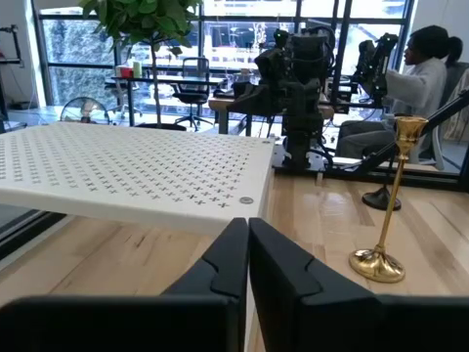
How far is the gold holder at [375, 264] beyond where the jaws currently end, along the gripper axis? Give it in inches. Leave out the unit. 9.7
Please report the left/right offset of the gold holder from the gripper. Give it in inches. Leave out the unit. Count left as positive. -7.4
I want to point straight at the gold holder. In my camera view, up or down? down
